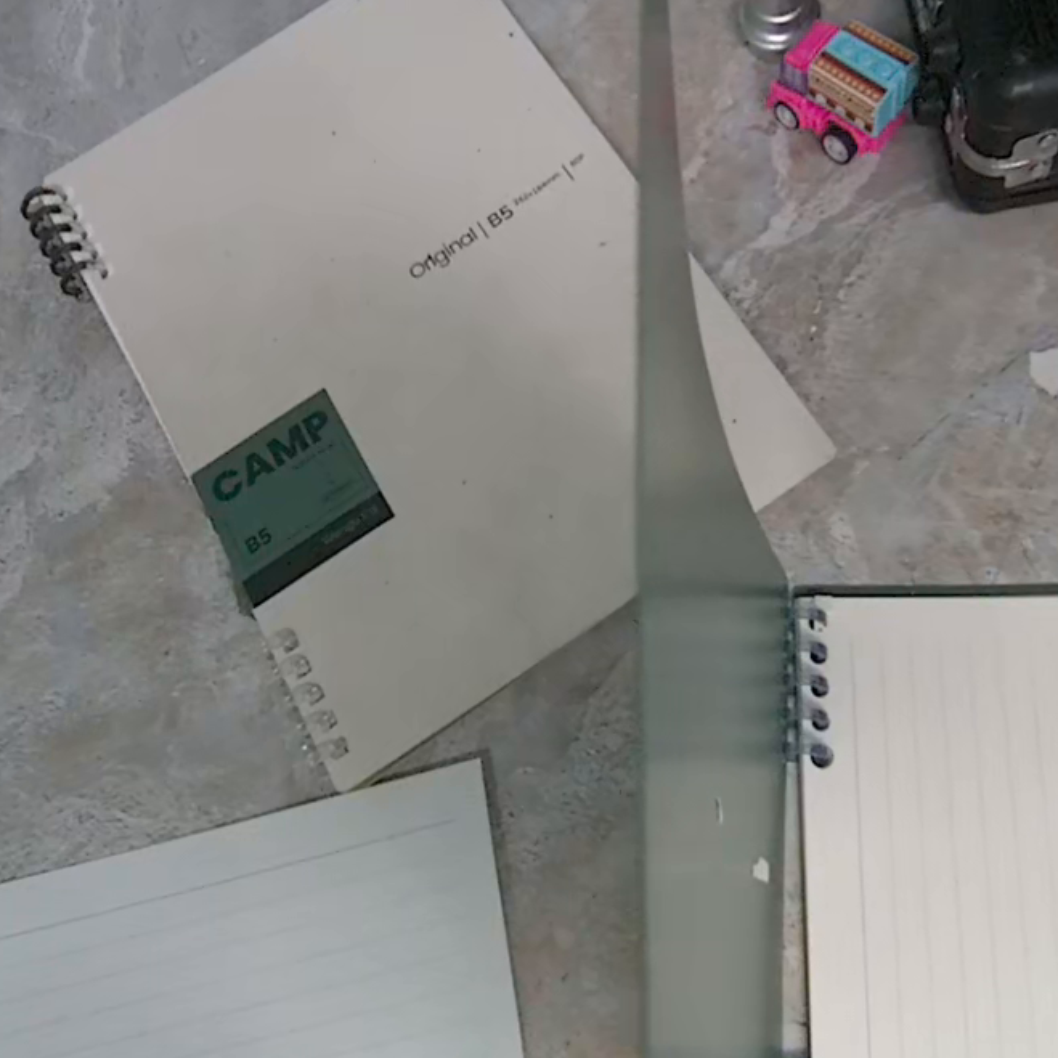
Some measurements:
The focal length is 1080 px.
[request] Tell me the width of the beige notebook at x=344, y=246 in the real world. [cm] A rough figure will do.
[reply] roughly 18 cm
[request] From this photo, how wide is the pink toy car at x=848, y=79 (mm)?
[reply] It's about 46 mm across.
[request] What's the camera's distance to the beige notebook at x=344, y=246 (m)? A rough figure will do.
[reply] Close to 0.40 m.
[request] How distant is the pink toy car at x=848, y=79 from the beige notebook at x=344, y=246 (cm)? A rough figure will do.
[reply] ~19 cm
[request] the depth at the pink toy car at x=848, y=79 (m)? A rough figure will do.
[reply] 0.36 m or so.
